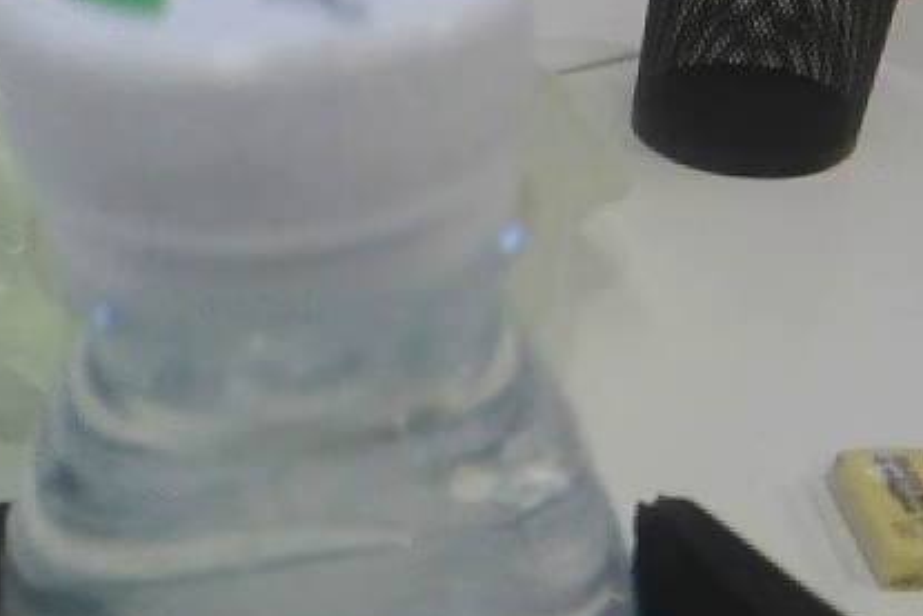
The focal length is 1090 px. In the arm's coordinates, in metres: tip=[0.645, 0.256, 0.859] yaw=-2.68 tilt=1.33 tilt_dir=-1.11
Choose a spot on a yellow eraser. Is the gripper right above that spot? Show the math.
Yellow eraser: pixel (910, 517)
Going straight down, the gripper lands: below the image
Error right in the image ≈ 0.125 m
Error up in the image ≈ 0.089 m
Image right, in the arm's axes = (cos(yaw), sin(yaw)) = (cos(-2.68), sin(-2.68)) = (-0.895, -0.445)
Image up, in the arm's axes = (-sin(yaw), cos(yaw)) = (0.445, -0.895)
Move = error right × image right + error up × image up = 0.125 × (-0.895, -0.445) + 0.089 × (0.445, -0.895) = (-0.072, -0.135) m
New position = tip + move = (0.645, 0.256) + (-0.072, -0.135) = (0.573, 0.121) m
Length of the move = √((-0.072)² + (-0.135)²) = 0.153 m
Lined up (within 0.02 m)? 0.153 ≥ 0.02, so no
